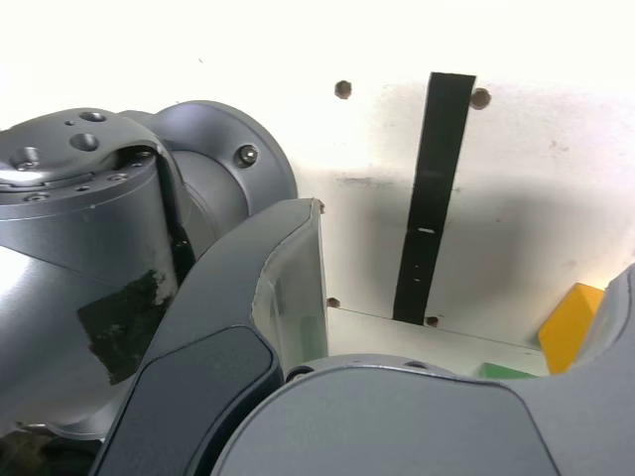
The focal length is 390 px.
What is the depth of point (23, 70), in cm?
23.4
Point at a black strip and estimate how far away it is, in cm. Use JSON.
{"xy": [448, 89], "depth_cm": 17.8}
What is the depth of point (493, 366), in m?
0.250
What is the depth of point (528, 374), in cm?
24.6
